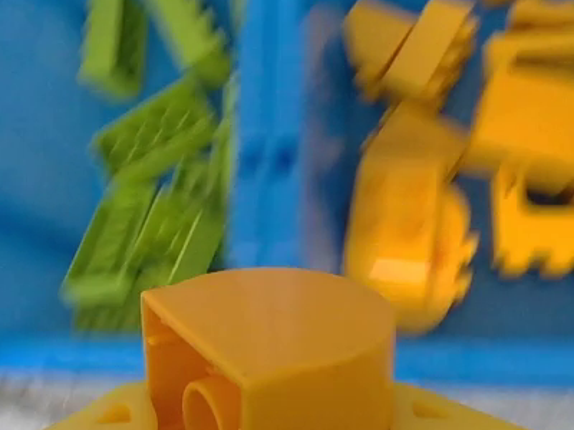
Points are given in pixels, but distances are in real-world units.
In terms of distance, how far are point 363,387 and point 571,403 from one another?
0.206 metres

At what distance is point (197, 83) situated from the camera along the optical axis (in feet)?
0.981

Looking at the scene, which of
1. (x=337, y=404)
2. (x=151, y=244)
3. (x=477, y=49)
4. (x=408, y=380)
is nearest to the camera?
(x=337, y=404)

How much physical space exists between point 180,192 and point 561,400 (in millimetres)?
186

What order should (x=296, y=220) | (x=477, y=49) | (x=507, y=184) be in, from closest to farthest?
(x=296, y=220) → (x=507, y=184) → (x=477, y=49)

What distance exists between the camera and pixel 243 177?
0.172 m

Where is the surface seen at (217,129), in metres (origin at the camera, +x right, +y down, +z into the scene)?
(-0.036, -0.044, 0.288)

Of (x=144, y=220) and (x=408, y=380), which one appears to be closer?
(x=408, y=380)

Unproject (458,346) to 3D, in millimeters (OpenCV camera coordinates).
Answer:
(59, 45, 196)

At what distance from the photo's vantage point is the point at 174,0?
30.2cm

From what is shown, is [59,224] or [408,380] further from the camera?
[59,224]

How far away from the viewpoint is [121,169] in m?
0.293

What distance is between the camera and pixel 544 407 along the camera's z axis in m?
0.234

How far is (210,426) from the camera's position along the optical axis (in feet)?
0.239

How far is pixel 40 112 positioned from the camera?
27.7 centimetres

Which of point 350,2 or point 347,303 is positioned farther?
point 350,2

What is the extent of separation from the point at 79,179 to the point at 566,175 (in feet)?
0.770

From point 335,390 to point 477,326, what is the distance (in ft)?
0.651

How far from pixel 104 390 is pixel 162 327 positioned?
0.760 feet

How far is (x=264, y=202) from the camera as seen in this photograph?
6.59 inches

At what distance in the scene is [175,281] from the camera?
0.243 m

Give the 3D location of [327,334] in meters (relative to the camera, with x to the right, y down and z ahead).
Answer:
(0.005, 0.015, 0.069)

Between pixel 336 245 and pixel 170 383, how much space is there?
0.138 metres
